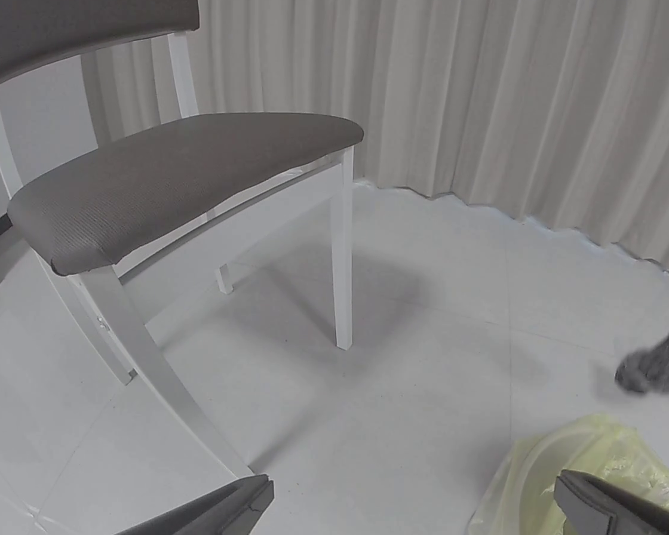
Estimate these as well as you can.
Input: I want to know how far point (428,167) is from the camera. In centimeters, please. Return JSON.
Output: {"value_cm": 119.0}
Input: What is the distance between the camera and point (543,213) (centimeters)? Return JSON.
Output: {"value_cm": 110.0}
Input: Could you estimate how far point (230,77) is from the camera (centimeters)? Return JSON.
Output: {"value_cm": 132.1}
Input: Okay, how far behind point (233,248) does point (584,157) sit (centimeters)? Return JSON.
Output: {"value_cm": 57.8}
Input: Distance, point (584,157) to point (428,167) (centimeters)? Return JSON.
Output: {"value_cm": 59.7}
Input: Estimate how far from the lens point (404,233) is. In centimeters, please. Return JSON.
Output: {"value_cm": 104.4}
Input: Camera-to-point (465,91) range (centimeters)? Return JSON.
Output: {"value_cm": 103.8}
